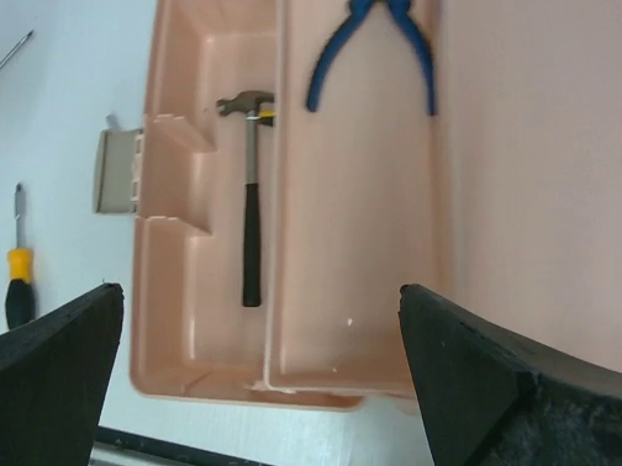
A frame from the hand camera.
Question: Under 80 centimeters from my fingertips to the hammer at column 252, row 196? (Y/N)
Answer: Y

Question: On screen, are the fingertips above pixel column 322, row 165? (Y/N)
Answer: N.

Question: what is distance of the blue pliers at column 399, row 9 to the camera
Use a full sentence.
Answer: Seen from the camera, the blue pliers at column 399, row 9 lie at a depth of 39.8 centimeters.

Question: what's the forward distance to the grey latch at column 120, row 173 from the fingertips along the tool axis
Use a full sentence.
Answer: The remaining forward travel before the fingers are even with the grey latch at column 120, row 173 is 27.2 centimeters.

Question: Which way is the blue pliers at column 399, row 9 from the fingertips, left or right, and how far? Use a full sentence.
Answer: Relative to the jaws, the side-to-side position of the blue pliers at column 399, row 9 is 11.3 centimeters to the right.

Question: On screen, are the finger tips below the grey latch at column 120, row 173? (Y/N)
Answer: Y.

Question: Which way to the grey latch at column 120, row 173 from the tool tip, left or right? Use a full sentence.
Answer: The grey latch at column 120, row 173 is positioned to the gripper's left.

